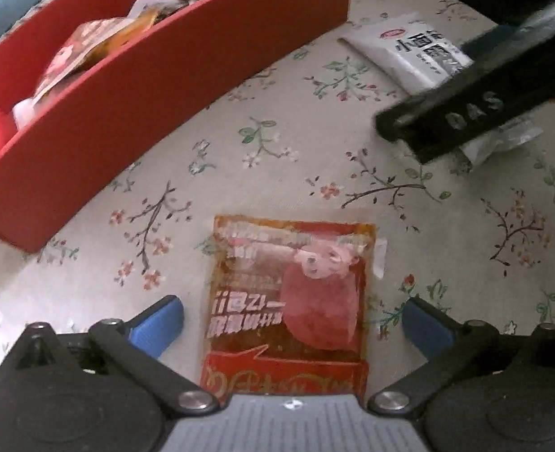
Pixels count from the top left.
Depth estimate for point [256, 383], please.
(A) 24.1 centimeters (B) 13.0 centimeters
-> B
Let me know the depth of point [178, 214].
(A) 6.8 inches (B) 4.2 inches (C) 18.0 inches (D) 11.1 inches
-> A
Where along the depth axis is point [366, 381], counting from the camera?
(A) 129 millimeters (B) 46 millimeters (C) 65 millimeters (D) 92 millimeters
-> A
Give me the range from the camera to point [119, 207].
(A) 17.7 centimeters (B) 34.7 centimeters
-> A
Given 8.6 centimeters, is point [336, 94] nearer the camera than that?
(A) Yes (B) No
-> B
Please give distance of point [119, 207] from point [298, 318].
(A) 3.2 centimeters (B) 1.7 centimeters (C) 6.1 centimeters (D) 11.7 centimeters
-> D
